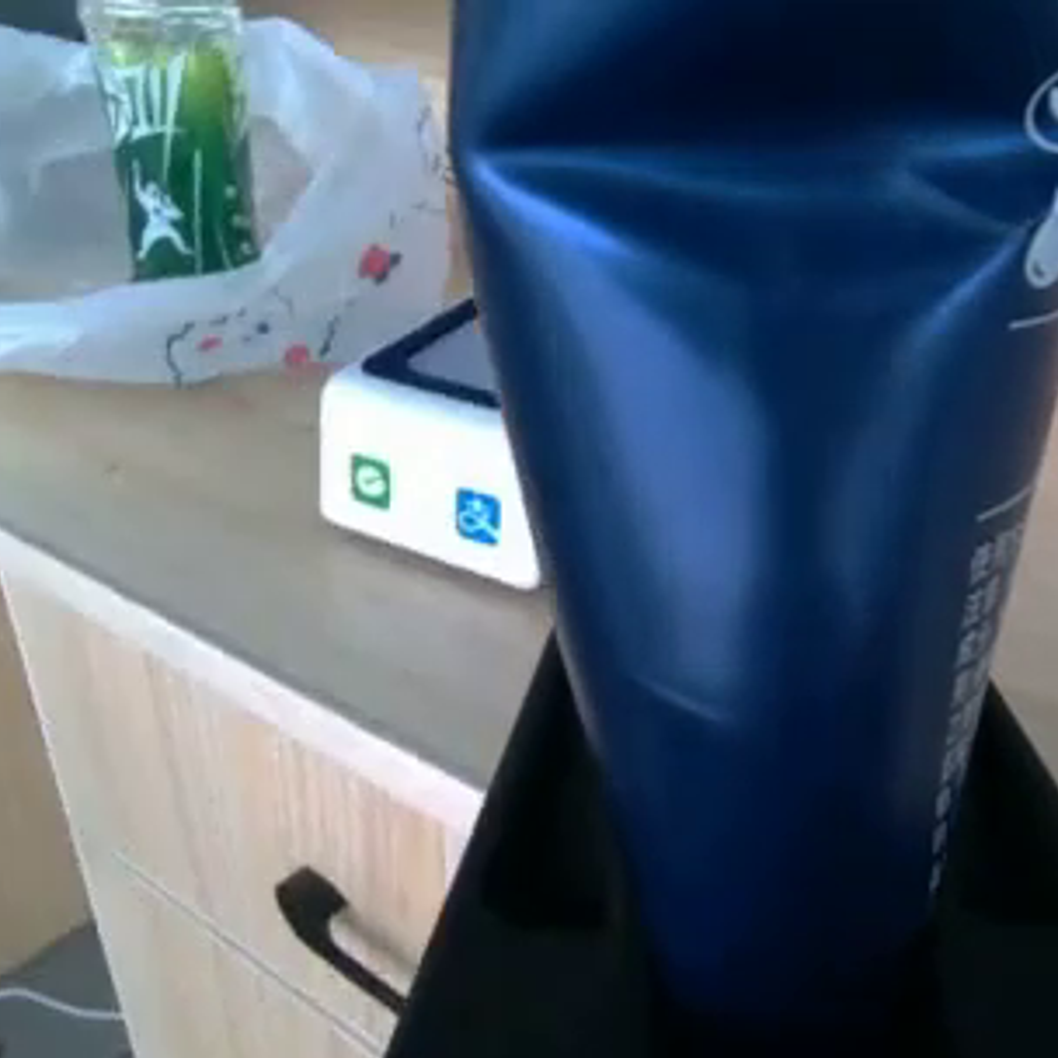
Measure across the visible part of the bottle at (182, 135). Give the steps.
True size ≈ 5.8 cm
Edges: (117, 140), (245, 132)
Size in pixels = √((245 − 117)² + (140 − 132)²) = 128 px
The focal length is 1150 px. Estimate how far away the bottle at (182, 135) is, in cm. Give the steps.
Distance = focal length × true size ÷ size in pixels = 1150 × 5.8 ÷ 128 = 52.1 cm
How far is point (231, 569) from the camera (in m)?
0.41
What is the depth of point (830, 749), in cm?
6.4
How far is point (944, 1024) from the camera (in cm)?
7.2
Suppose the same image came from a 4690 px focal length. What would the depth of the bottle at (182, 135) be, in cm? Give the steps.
Distance = focal length × true size ÷ size in pixels = 4690 × 5.8 ÷ 128 = 212.5 cm
